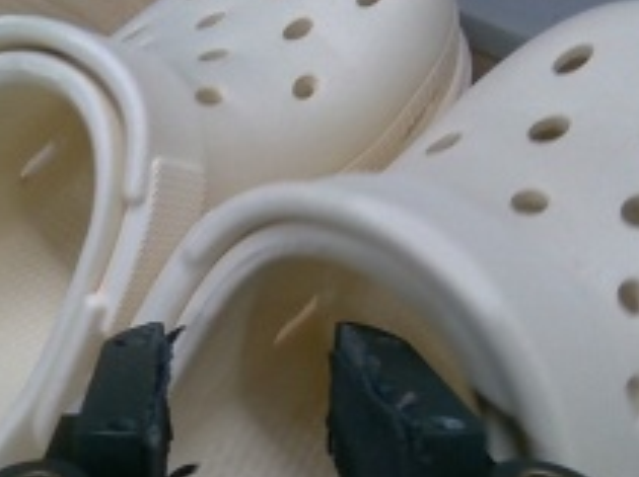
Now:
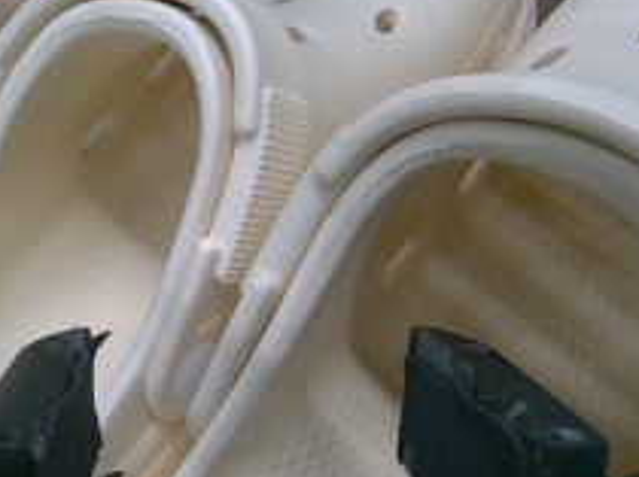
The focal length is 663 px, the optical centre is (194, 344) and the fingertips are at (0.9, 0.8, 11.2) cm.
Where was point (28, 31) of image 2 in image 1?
out of view
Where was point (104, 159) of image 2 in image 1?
[43, 187]
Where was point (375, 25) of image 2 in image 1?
[294, 90]
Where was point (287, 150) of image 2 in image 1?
[178, 216]
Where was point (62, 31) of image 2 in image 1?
out of view
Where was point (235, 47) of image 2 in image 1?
[128, 118]
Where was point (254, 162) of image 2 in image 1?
[140, 228]
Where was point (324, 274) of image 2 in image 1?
[193, 342]
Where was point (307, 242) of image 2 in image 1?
[178, 312]
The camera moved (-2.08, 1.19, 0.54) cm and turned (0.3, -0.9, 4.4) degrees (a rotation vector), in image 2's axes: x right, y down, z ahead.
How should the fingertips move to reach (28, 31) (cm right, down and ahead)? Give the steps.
In image 1: out of view, so can't triangulate
Depth by eye: about 15.5 cm
Right of the camera = (x - centre x) * depth / focal length = (28 - 194) * 15.5 / 663 = -3.9 cm
Down from the camera = (y - centre y) * depth / focal length = (31 - 344) * 15.5 / 663 = -7.3 cm
Offset = (right, down, depth) - fingertips = (-3.9, -7.3, 15.5) - (0.9, 0.8, 11.2) = (-4.8, -8.1, 4.3) cm
Would closing now pinch that exact spot? no
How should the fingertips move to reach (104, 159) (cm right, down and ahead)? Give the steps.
In image 1: (43, 187)
Lens distortion: small
Corrected for the turn = (43, 187) rotated by (-0.3, 0.9, -4.4) degrees = (43, 203)
Parallax in x = 43 - 104 = -61 px
Pixels from centre = 43 - 194 = -151 px
Depth = (focal length * move right - pixels from centre * move ahead) / parallax = (663 * (-2.08) - (-151) * 0.54) / (-61) = (-1379.04 - (-81.54)) / (-61) = -1297.5 / (-61) = 21.3 cm
Right of the camera = (x - centre x) * depth / focal length = (104 - 194) * 21.3 / 663 = -2.9 cm
Down from the camera = (y - centre y) * depth / focal length = (159 - 344) * 21.3 / 663 = -5.9 cm
Offset = (right, down, depth) - fingertips = (-2.9, -5.9, 21.3) - (0.9, 0.8, 11.2) = (-3.8, -6.7, 10.1) cm
Would closing now pinch that exact spot? no
